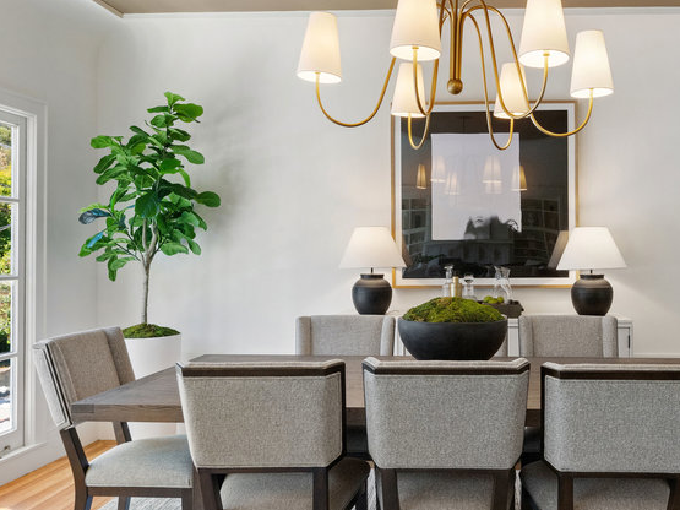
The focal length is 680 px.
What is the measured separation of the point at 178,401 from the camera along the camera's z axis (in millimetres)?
2305

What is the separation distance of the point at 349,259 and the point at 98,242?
145 centimetres

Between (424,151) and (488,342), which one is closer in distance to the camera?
(488,342)

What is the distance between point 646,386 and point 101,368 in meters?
2.07

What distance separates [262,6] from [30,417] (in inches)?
107

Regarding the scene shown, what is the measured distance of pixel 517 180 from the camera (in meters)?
4.07

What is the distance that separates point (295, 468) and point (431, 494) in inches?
15.8

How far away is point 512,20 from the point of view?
4022 mm

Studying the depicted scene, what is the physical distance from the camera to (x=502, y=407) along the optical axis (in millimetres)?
1825

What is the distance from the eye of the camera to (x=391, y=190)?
14.0ft

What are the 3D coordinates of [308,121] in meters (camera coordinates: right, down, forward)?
(-0.17, -0.84, 4.37)

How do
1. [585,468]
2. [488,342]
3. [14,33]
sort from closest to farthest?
[585,468]
[488,342]
[14,33]

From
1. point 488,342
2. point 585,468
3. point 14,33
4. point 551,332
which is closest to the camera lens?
point 585,468

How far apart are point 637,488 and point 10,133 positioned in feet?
12.1

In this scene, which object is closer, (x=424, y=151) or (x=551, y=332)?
(x=551, y=332)

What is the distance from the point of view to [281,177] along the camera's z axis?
14.5ft

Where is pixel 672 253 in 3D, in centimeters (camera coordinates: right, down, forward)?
(205, -1, 392)

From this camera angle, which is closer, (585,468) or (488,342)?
(585,468)

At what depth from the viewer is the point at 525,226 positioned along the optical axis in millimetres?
4050

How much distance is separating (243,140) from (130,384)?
215cm

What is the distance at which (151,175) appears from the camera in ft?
13.4

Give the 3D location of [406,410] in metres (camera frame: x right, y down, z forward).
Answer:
(0.19, 0.43, 1.87)

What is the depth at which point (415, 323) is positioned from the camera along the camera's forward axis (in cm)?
236
